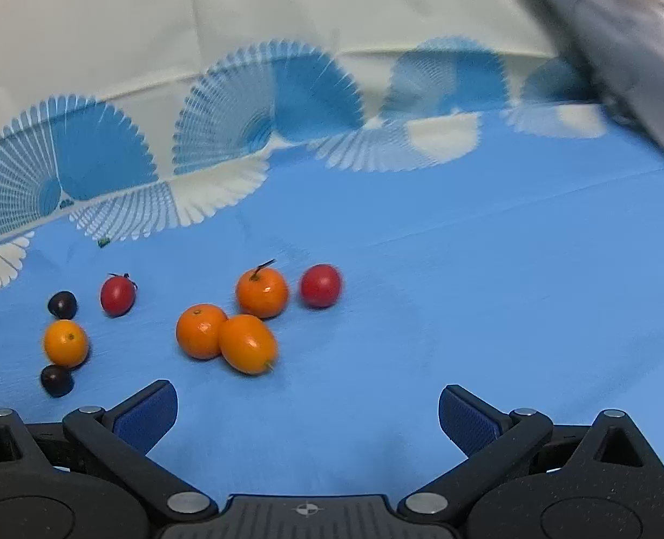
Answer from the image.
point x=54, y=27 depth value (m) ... 0.35
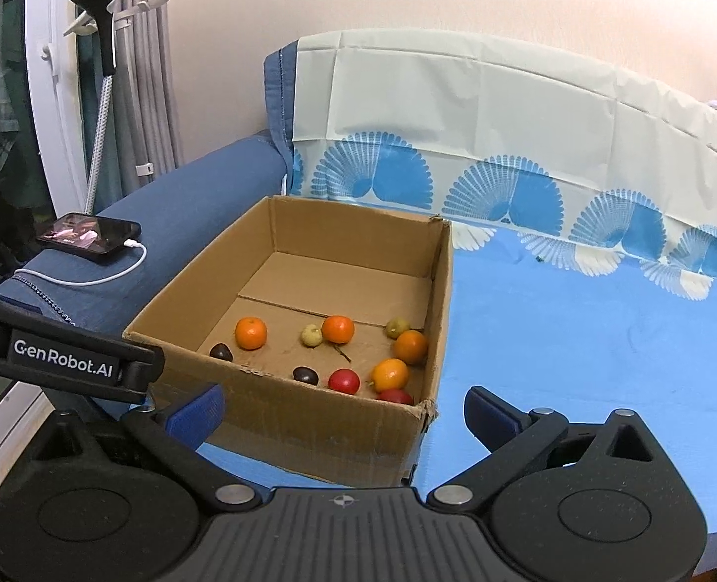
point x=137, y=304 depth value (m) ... 0.37
